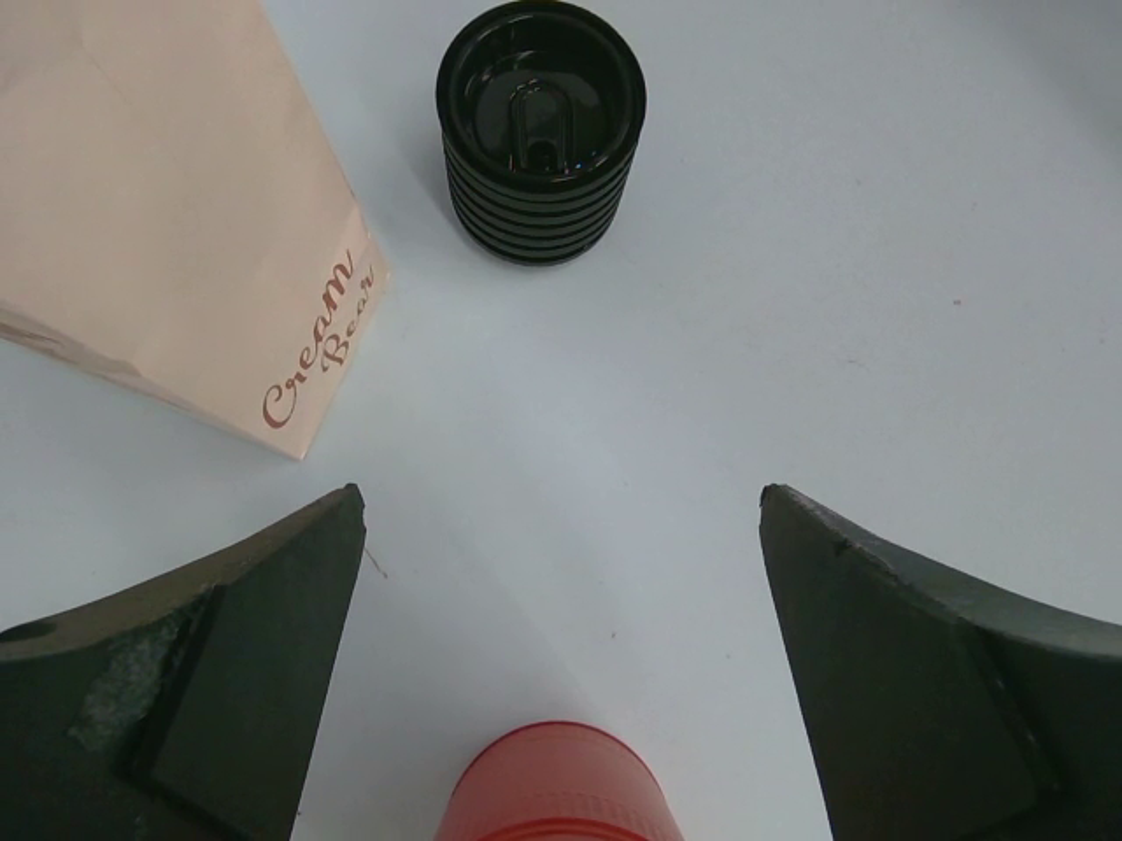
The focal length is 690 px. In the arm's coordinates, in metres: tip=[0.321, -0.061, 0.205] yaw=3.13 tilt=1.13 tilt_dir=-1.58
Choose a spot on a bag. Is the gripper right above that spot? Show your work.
Bag: pixel (160, 211)
Spot straight below the gripper: (565, 558)
Offset right in the picture ≈ -0.110 m
Offset up in the picture ≈ 0.084 m
Picture right, in the arm's axes = (cos(yaw), sin(yaw)) = (cos(3.13), sin(3.13)) = (-1.000, 0.012)
Picture up, in the arm's axes = (-sin(yaw), cos(yaw)) = (-0.012, -1.000)
Move = offset right * picture right + offset up * picture up = -0.110 * (-1.000, 0.012) + 0.084 * (-0.012, -1.000) = (0.109, -0.085) m
New position = tip + move = (0.321, -0.061) + (0.109, -0.085) = (0.430, -0.146) m
Length of the move = sqrt(0.109^2 + (-0.085)^2) = 0.138 m
Lined up (within 0.02 m)? 0.138 >= 0.02, so no
